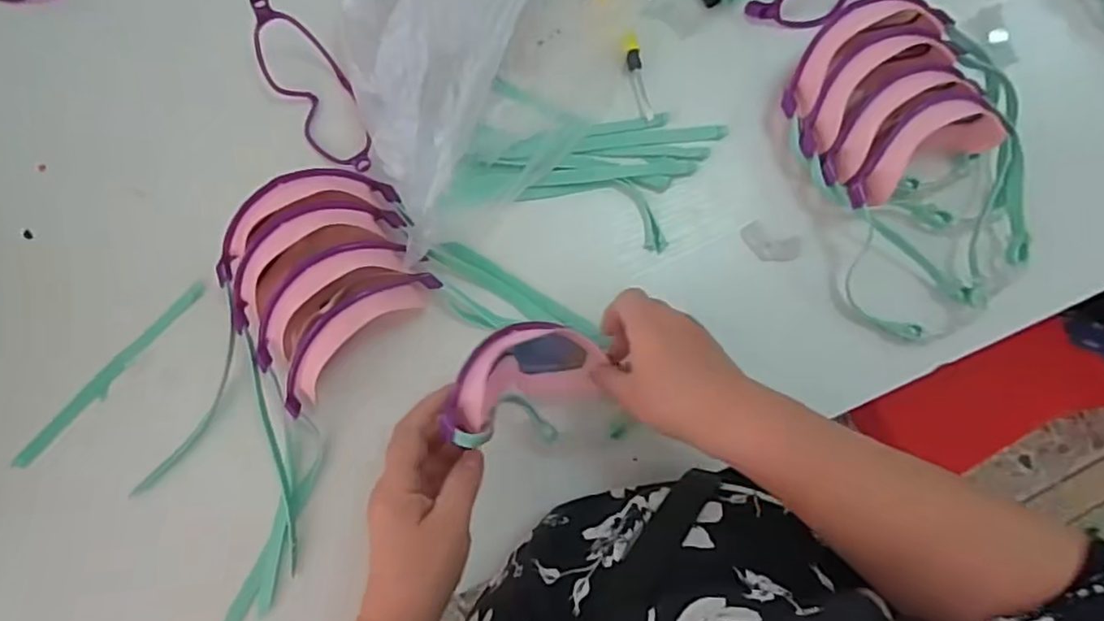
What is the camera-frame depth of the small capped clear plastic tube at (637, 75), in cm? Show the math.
Opposite edges: (628, 33), (645, 119)
True size across the view ≈ 7.7 cm
Apparent size = sqrt((645 - 628)^2 + (119 - 33)^2) = 88 px
Focal length ≈ 650 px
Depth = focal length * true size / apparent size = 650 * 7.7 / 88 = 56.9 cm
